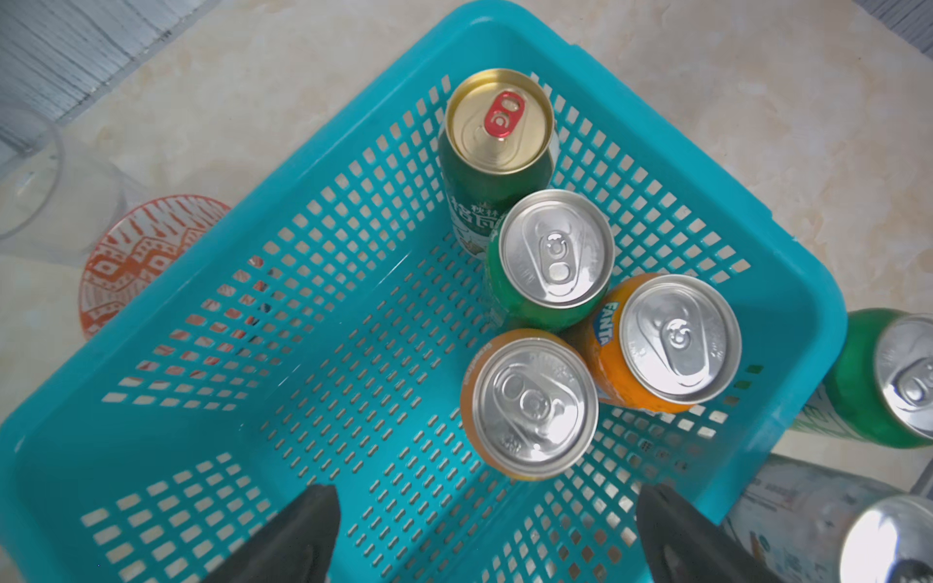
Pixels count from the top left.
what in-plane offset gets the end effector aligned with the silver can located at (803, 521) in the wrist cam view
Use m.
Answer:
right 0.122, down 0.034
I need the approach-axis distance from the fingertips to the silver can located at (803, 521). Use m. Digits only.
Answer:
0.012
